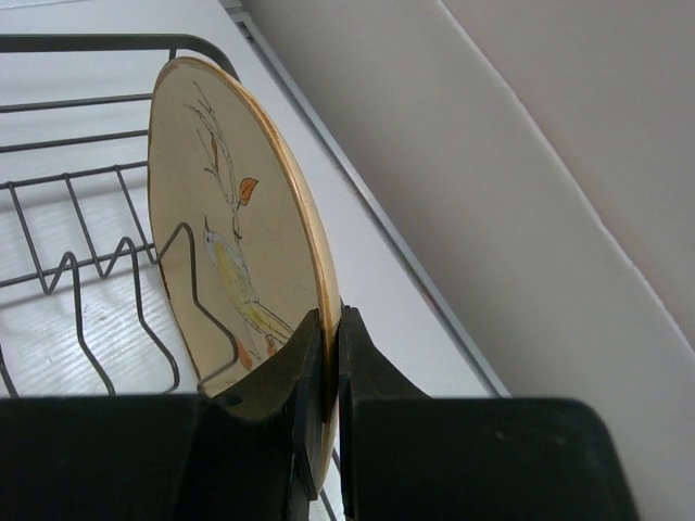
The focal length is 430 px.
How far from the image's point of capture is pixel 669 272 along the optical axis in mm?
278

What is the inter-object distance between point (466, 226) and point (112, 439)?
0.374 meters

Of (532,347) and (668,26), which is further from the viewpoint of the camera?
(532,347)

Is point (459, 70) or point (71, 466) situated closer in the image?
point (71, 466)

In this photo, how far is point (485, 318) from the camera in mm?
404

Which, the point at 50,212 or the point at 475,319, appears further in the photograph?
the point at 475,319

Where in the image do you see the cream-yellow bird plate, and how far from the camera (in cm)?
[224, 250], 20.3 cm

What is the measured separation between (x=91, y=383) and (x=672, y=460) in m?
0.430

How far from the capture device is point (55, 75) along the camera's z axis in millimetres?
323

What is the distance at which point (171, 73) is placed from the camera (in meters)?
0.181

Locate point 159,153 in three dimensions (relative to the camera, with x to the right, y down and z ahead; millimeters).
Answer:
(-99, -57, 221)

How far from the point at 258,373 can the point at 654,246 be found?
0.290 metres

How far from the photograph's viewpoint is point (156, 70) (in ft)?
1.185

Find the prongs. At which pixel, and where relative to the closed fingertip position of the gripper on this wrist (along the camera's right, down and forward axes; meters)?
(77, 293), offset (-0.170, 0.000, 0.125)

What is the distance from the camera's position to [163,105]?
19.8 cm

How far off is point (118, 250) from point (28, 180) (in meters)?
0.074

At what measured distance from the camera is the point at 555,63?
0.894 feet

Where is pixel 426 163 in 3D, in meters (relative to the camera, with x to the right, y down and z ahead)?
(0.068, -0.090, 0.384)

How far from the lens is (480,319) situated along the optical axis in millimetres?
407
